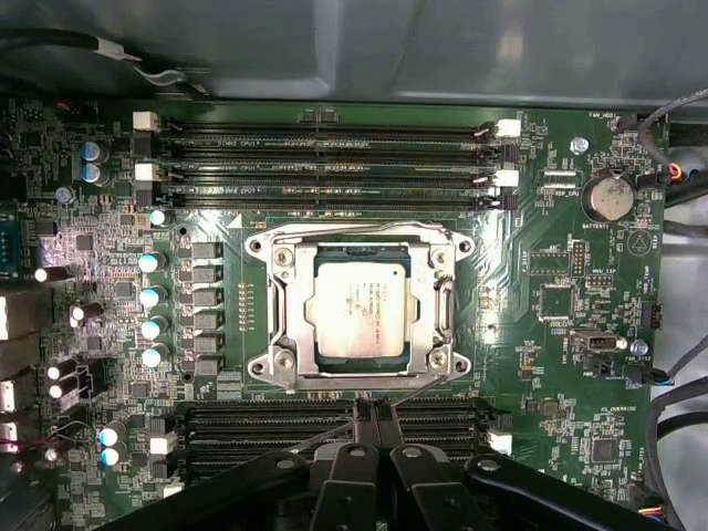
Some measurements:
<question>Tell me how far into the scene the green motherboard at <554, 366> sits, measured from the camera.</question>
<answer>About 21.2 centimetres.</answer>
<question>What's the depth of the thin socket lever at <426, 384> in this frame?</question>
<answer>About 20.8 centimetres.</answer>
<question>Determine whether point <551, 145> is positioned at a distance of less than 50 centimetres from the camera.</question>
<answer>Yes.</answer>
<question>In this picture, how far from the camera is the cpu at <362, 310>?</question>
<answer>About 19.6 centimetres.</answer>
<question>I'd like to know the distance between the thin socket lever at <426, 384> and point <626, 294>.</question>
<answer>About 10.6 centimetres.</answer>
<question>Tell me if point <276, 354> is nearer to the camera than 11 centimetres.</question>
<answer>No.</answer>
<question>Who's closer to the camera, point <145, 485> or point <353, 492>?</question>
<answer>Point <353, 492>.</answer>
